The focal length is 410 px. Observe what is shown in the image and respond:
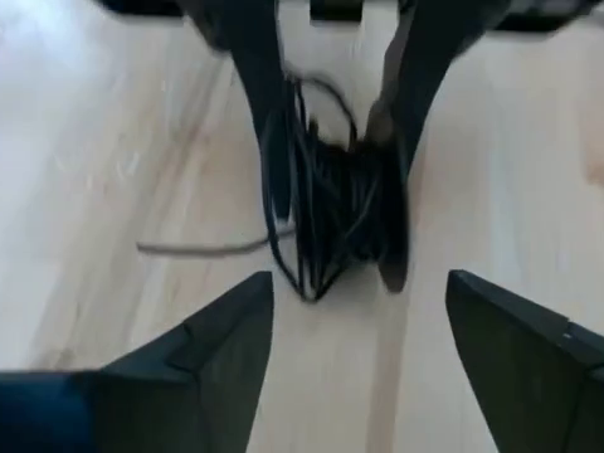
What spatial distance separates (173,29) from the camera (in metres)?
0.23

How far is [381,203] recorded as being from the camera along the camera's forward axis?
0.14m

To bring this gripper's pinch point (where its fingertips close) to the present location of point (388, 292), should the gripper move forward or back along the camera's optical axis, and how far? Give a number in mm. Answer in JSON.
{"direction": "forward", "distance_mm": 54}

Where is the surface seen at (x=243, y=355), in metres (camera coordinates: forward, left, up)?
(0.078, 0.011, -0.025)

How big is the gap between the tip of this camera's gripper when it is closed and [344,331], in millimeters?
54

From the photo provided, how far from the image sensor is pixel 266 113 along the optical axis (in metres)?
0.14

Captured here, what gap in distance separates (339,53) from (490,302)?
173 mm

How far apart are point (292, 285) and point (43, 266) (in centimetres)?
10.5

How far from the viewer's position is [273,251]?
6.76 inches

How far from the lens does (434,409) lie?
0.474 feet

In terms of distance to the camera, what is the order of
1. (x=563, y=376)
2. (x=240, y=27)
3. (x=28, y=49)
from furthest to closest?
1. (x=28, y=49)
2. (x=240, y=27)
3. (x=563, y=376)

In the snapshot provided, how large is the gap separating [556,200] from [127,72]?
0.724 ft

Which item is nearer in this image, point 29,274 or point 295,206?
point 295,206

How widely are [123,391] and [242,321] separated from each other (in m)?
0.04

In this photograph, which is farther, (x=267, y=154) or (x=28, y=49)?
(x=28, y=49)

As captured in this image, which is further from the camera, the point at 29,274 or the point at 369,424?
the point at 29,274

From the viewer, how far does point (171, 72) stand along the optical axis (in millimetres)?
215

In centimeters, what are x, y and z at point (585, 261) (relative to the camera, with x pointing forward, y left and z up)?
(16.4, -12.0, -1.5)

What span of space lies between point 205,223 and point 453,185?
0.367 feet

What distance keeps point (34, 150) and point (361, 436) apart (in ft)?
0.63

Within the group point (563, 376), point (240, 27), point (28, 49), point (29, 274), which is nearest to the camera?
point (563, 376)

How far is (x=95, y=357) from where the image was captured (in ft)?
0.52

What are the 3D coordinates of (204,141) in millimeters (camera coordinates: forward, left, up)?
(197, 46, 41)

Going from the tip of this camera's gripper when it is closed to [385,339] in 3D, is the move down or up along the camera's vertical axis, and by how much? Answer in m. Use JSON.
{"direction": "down", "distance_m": 0.025}

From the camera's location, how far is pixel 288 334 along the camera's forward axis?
0.16 meters

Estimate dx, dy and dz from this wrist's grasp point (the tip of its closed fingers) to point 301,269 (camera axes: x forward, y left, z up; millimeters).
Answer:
(48, 16, 1)

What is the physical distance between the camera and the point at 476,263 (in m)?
0.17
